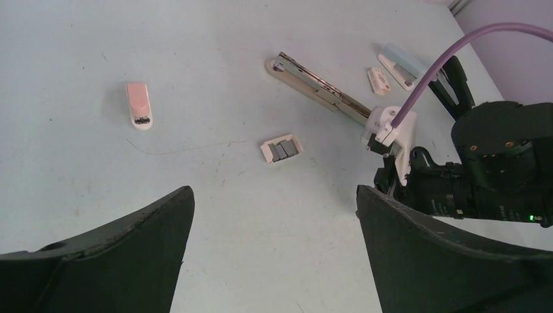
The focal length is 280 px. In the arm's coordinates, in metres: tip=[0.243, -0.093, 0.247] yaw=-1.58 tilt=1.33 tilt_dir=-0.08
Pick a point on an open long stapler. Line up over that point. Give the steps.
Open long stapler: at (317, 91)
Spot straight below the gripper: (219, 248)
Offset right in the picture ≈ 0.147 m
Offset up in the picture ≈ 0.273 m
Picture right, in the arm's axes = (cos(yaw), sin(yaw)) = (cos(-1.58), sin(-1.58)) = (-0.009, -1.000)
Picture up, in the arm's axes = (-sin(yaw), cos(yaw)) = (1.000, -0.009)
Move = offset right * picture right + offset up * picture up = 0.147 * (-0.009, -1.000) + 0.273 * (1.000, -0.009) = (0.272, -0.149) m
Goal = tip + move = (0.243, -0.093) + (0.272, -0.149) = (0.515, -0.242) m
Distance to move = sqrt(0.272^2 + (-0.149)^2) = 0.310 m
Lined up before the move (within 0.02 m)? 0.310 >= 0.02, so no
